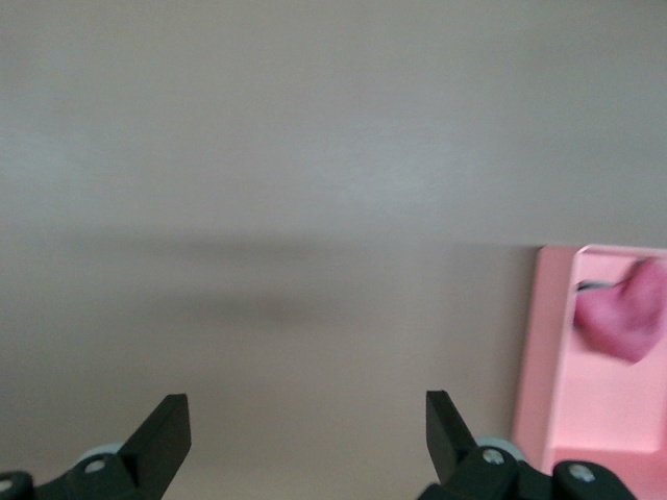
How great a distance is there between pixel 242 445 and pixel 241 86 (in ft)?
1.671

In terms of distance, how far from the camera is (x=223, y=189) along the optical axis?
0.550 metres

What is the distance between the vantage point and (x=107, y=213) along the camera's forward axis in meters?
0.551

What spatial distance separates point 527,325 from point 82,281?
63.6 centimetres

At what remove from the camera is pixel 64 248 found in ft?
1.823

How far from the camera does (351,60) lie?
534 millimetres

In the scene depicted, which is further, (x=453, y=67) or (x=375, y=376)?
(x=375, y=376)

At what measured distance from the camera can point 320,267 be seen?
0.565 meters

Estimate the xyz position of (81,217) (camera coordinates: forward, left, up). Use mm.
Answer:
(551, 350, 48)

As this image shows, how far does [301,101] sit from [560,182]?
0.373 m

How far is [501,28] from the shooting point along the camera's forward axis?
0.531m

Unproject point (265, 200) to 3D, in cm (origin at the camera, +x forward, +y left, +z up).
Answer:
(55.3, 9.7, 7.0)

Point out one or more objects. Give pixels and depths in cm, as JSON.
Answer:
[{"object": "bin", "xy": [552, 354], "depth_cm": 50.9}, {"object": "cloth", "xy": [625, 319], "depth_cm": 54.1}]

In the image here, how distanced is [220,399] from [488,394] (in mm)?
392

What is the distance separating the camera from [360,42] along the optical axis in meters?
0.531

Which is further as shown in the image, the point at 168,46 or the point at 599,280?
the point at 599,280

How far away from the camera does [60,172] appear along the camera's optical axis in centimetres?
54.4

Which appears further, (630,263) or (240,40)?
(630,263)
